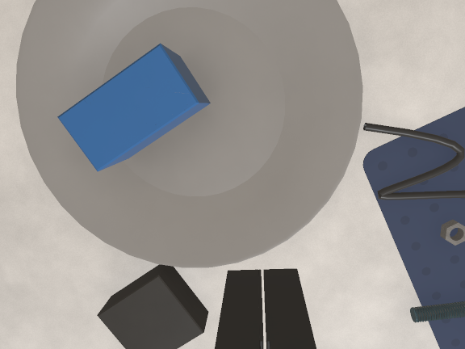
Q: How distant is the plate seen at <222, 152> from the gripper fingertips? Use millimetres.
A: 173 millimetres
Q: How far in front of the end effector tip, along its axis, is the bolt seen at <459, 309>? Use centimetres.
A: 15.8 centimetres
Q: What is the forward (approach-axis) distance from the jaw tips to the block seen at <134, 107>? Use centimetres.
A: 11.0 centimetres
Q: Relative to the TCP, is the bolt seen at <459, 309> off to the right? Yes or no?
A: yes
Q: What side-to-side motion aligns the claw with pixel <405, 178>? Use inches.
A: 4.4 inches right
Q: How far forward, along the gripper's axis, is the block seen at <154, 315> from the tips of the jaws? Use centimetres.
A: 14.1 centimetres
